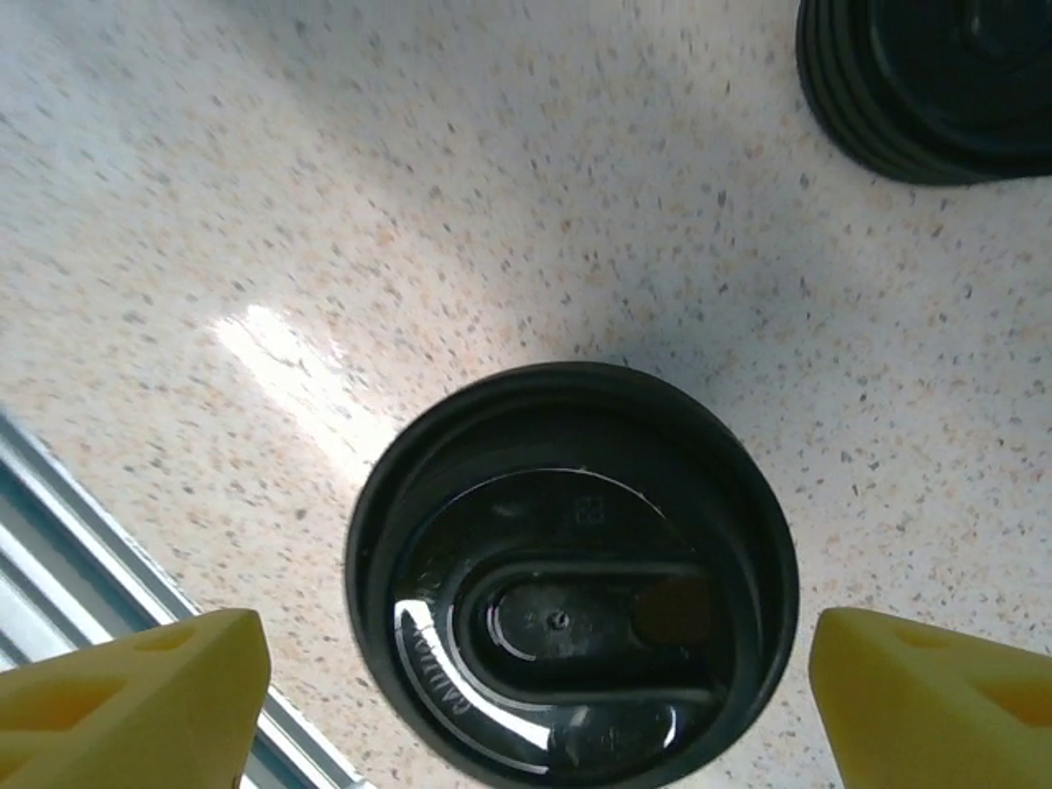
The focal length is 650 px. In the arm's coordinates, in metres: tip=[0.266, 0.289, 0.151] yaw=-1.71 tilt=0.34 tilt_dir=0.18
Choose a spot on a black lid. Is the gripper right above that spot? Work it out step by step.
Black lid: pixel (574, 567)
Going straight down, the gripper lands at: (550, 581)
Offset right in the picture ≈ 0.004 m
Offset up in the picture ≈ 0.003 m
Picture right, in the arm's axes = (cos(yaw), sin(yaw)) = (cos(-1.71), sin(-1.71)) = (-0.139, -0.990)
Picture up, in the arm's axes = (-sin(yaw), cos(yaw)) = (0.990, -0.139)
Move = offset right × picture right + offset up × picture up = 0.004 × (-0.139, -0.990) + 0.003 × (0.990, -0.139) = (0.002, -0.004) m
New position = tip + move = (0.266, 0.289) + (0.002, -0.004) = (0.268, 0.285) m
Length of the move = √(0.002² + (-0.004)²) = 0.004 m
Lined up (within 0.02 m)? 0.004 < 0.02, so yes
